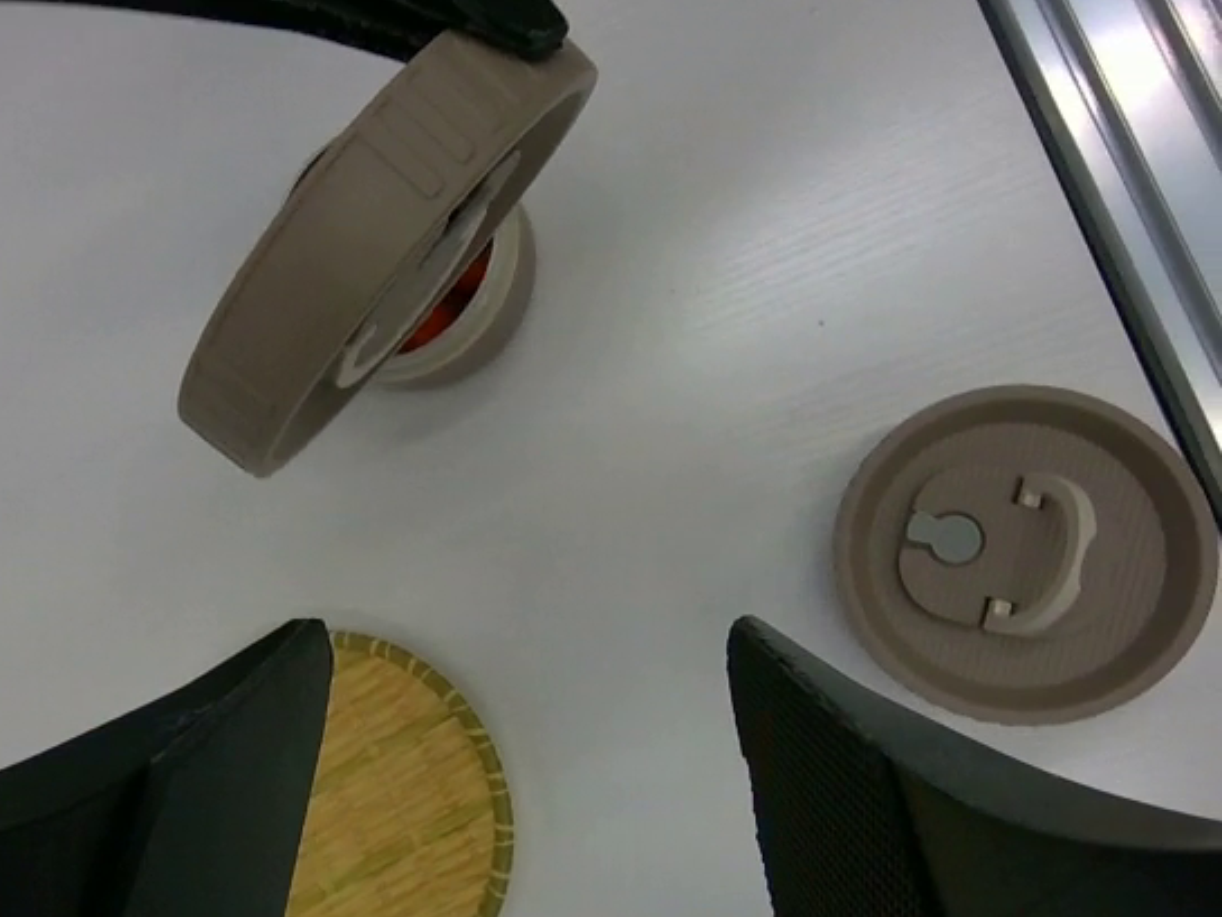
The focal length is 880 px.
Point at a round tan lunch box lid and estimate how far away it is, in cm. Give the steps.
Position in the image: (1025, 541)
Endpoints: (1025, 386), (1025, 723)
Apparent size = 723 − 386 = 337 px
Actual size ≈ 11.2 cm
Distance from the camera = focal length × actual size ÷ apparent size = 880 × 11.2 ÷ 337 = 29.2 cm
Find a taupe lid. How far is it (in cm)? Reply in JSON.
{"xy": [402, 200], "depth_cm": 14.2}
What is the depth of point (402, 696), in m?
0.412
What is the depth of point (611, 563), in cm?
39.8
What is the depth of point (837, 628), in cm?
36.7
